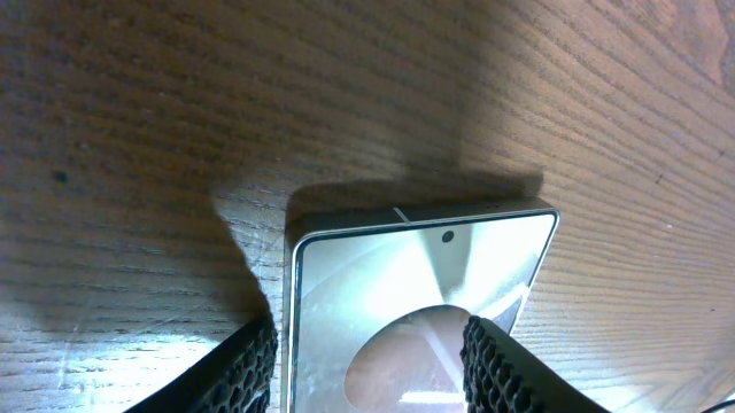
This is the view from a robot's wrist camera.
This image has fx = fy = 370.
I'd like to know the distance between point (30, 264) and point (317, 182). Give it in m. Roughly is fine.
0.05
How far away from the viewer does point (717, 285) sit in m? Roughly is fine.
0.24
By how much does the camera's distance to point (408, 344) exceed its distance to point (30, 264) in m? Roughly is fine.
0.04
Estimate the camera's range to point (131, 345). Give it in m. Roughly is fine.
0.08
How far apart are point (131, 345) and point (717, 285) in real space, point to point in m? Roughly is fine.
0.32
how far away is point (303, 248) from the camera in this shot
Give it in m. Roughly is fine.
0.08
